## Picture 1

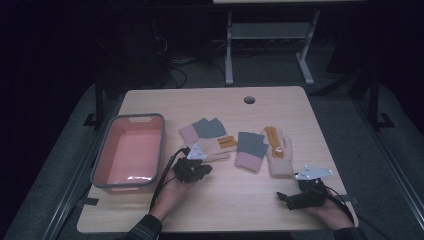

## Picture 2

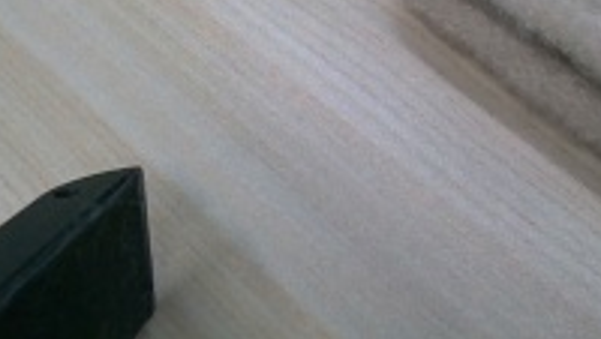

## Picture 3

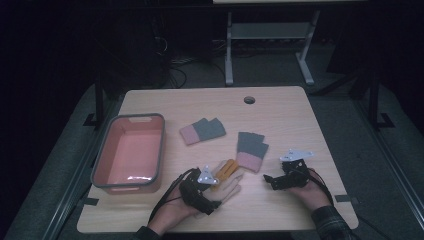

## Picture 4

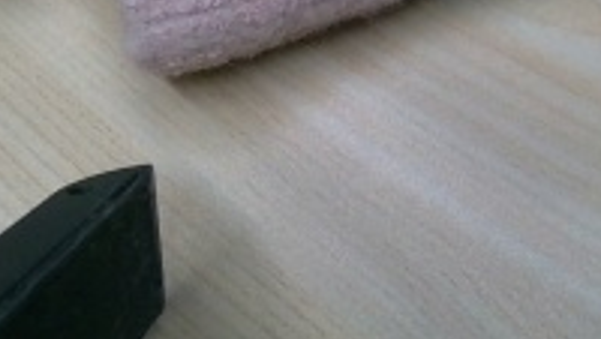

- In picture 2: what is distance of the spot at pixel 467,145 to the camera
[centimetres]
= 11
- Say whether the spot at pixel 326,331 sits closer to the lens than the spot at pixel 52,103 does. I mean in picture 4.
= Yes.
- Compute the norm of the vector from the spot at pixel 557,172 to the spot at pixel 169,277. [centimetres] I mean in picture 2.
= 6
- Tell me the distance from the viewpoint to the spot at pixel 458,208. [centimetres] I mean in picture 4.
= 11
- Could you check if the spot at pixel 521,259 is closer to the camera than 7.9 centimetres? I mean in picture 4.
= No.
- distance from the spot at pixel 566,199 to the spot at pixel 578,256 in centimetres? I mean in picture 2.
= 1
